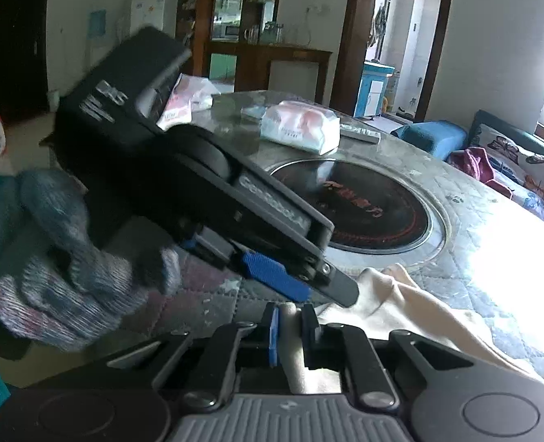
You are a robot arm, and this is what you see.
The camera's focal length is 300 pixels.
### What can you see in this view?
Black gripper, patterned glove, cream cloth, dark round object, white packets, blue furniture

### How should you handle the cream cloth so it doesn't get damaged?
Pinch it gently and lift it slowly so the fabric doesn't snag or tear.

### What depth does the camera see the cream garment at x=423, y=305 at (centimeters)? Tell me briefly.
About 20.6 cm.

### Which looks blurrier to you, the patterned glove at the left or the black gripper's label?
The patterned glove at the left looks blurrier.

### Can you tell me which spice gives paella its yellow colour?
Saffron

